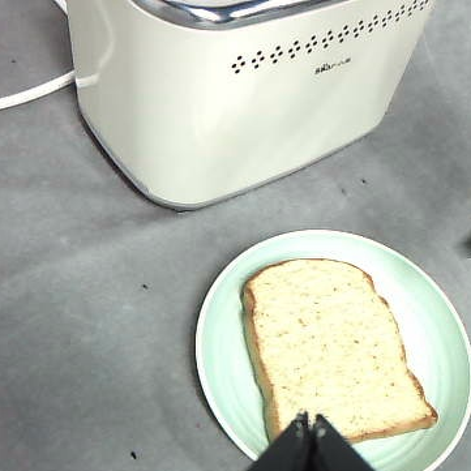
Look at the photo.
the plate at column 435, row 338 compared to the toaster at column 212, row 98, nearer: The toaster
